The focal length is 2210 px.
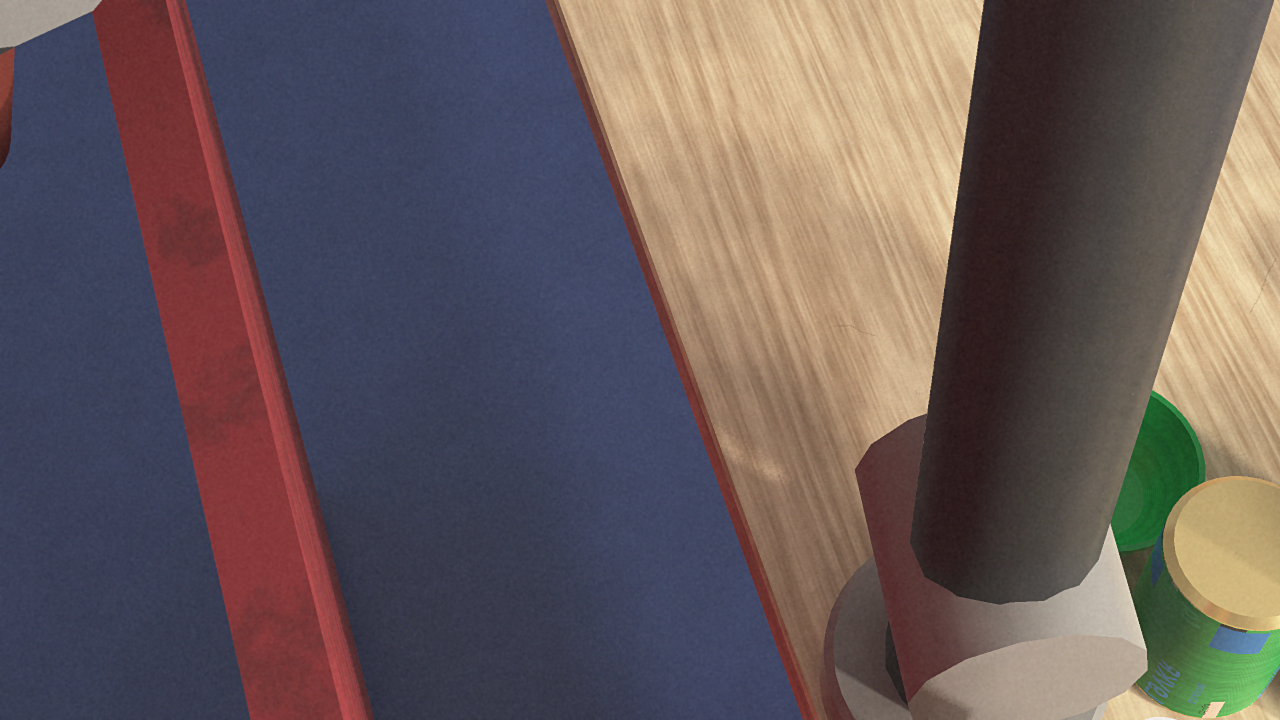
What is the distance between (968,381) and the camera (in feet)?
2.46

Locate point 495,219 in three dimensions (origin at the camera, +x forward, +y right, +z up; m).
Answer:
(2.053, -0.134, 0.130)

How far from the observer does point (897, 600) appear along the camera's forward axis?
0.91m

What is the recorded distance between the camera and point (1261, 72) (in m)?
1.23

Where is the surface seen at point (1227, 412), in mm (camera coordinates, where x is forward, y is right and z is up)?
(1118, 297, -27)

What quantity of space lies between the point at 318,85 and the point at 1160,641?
4.332 feet

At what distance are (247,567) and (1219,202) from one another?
2.585 ft

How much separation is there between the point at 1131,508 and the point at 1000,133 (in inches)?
19.49

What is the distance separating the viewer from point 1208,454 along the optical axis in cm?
110.6

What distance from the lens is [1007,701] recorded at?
0.92 m

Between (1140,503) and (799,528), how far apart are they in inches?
6.62

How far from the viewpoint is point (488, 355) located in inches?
77.87

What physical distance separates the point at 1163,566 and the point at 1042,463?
220mm

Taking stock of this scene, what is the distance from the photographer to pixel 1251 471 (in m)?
1.10

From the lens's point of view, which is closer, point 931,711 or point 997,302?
point 997,302

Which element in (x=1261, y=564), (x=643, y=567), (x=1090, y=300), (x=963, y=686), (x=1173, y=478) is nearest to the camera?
(x=1090, y=300)

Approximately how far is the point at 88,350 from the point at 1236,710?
1.24 m

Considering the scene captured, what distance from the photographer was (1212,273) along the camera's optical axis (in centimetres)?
116.0

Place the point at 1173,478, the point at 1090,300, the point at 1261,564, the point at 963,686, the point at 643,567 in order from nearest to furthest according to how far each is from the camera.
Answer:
the point at 1090,300 → the point at 963,686 → the point at 1261,564 → the point at 1173,478 → the point at 643,567

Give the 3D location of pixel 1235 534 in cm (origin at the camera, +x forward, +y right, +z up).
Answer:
(96.1, 25.8, -7.6)

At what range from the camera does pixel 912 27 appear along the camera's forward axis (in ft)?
4.08

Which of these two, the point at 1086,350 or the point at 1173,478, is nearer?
the point at 1086,350
